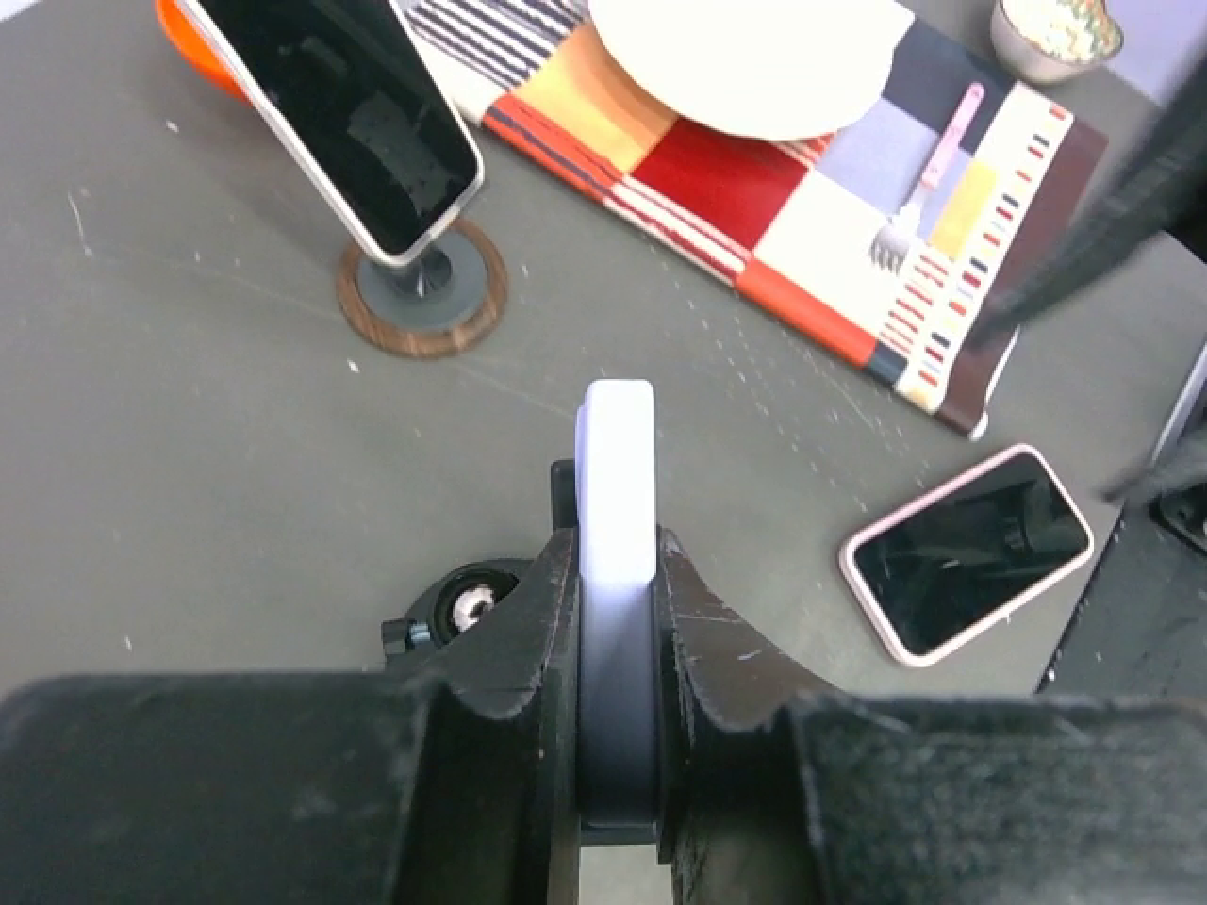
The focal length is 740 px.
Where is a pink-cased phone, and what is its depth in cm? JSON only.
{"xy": [898, 651], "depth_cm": 38.6}
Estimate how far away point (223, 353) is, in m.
0.385
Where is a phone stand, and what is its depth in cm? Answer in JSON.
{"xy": [434, 310], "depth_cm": 40.4}
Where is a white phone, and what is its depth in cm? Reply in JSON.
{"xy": [945, 566], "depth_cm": 40.6}
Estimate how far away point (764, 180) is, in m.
0.482
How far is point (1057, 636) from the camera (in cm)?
41.5
